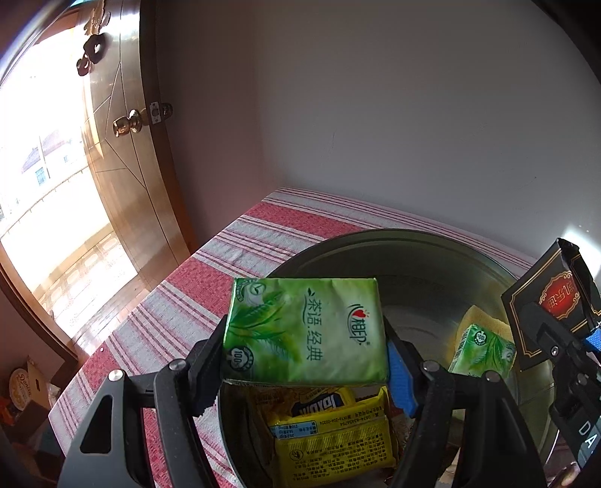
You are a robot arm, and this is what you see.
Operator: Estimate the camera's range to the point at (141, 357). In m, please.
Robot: Roughly 0.182 m.
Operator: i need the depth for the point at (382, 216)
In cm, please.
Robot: Estimated at 36.6 cm.
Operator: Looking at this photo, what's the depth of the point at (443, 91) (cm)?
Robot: I'd estimate 22.7 cm.
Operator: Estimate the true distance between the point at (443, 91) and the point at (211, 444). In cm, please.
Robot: Looks like 49.6 cm.
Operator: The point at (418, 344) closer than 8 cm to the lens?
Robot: no
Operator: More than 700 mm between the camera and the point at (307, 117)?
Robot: no
